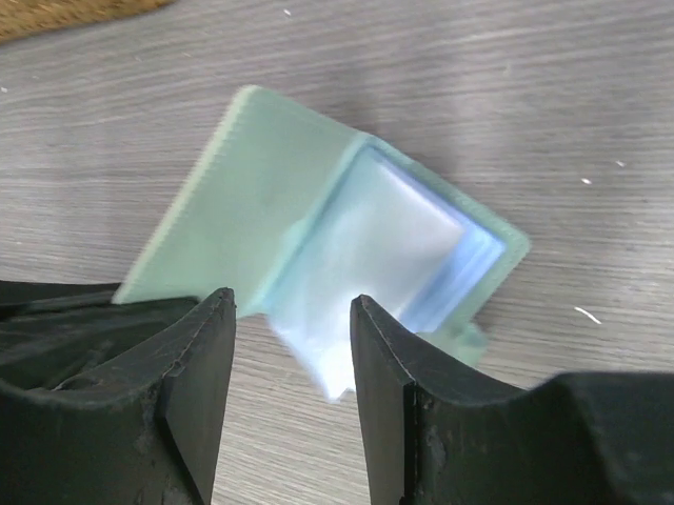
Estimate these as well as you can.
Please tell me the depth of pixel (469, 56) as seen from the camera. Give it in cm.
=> 18.5 cm
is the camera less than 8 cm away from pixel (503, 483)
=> yes
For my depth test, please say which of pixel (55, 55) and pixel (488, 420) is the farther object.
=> pixel (55, 55)
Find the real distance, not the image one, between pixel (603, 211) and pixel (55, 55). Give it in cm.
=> 31.4 cm
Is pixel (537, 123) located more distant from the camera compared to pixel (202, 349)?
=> yes
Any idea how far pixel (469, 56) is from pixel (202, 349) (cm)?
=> 15.6 cm
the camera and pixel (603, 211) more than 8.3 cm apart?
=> yes
